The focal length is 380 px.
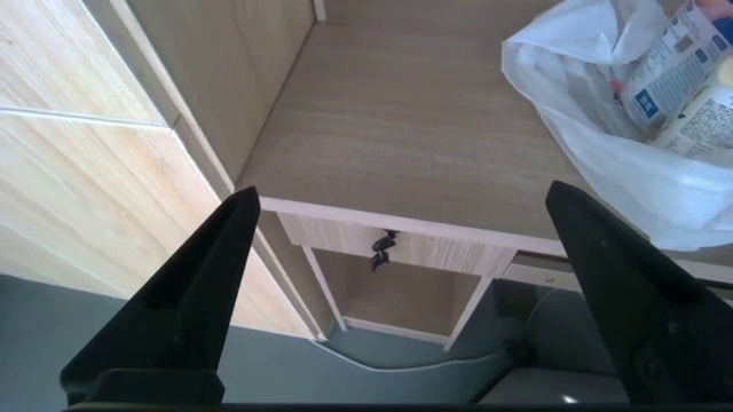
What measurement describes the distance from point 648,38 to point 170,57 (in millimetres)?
493

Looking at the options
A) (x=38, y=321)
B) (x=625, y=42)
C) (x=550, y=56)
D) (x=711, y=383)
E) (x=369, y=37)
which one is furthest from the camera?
(x=38, y=321)

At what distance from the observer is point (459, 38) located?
508mm

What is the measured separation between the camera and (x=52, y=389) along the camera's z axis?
0.95 m

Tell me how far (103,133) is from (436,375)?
86.1cm

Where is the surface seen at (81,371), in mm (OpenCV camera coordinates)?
(-53, 29, 68)

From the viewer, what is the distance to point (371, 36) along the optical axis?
51.4 cm

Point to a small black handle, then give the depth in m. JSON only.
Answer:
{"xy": [383, 245], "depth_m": 0.408}

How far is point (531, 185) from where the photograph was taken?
380mm

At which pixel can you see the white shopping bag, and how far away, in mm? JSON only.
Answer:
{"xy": [606, 136], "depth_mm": 330}

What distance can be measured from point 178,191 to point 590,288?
0.39m

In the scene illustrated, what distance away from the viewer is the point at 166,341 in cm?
7.6

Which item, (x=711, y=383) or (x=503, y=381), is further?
(x=503, y=381)

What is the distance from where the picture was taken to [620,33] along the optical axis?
1.310ft

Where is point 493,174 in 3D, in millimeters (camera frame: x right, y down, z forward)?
(131, -39, 389)

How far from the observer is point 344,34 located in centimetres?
51.7

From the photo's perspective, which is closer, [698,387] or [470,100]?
[698,387]

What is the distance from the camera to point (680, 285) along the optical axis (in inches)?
3.26

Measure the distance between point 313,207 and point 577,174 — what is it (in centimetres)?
27.5
